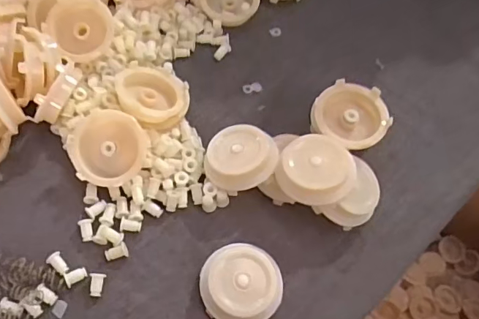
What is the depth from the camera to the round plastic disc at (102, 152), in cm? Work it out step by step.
Edge pixels: (65, 145), (150, 145)
Real size parallel to the image plane ~ 6.7 cm
Size in pixels = 150 - 65 = 85 px
Focal length ~ 460 px
Distance = focal length * real size / size in pixels = 460 * 6.7 / 85 = 36.3 cm
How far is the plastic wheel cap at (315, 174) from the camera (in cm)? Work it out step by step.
Edge pixels: (274, 172), (356, 171)
Real size parallel to the image plane ~ 6.1 cm
Size in pixels = sqrt((356 - 274)**2 + (172 - 171)**2) = 82 px
Distance = focal length * real size / size in pixels = 460 * 6.1 / 82 = 34.2 cm
